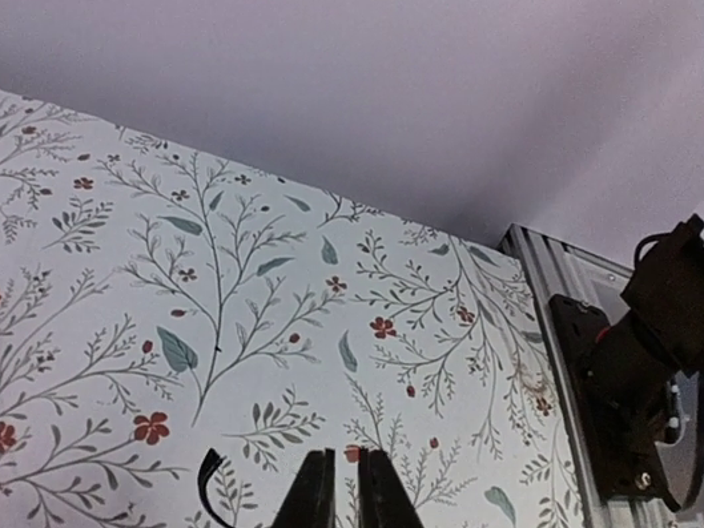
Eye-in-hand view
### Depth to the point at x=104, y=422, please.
About 18.8 cm from the camera.

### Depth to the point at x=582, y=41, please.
About 35.5 cm from the camera.

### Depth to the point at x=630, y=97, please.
About 38.2 cm from the camera.

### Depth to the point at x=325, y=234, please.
About 35.9 cm from the camera.

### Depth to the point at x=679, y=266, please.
About 23.2 cm from the camera.

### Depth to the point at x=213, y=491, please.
About 18.4 cm from the camera.

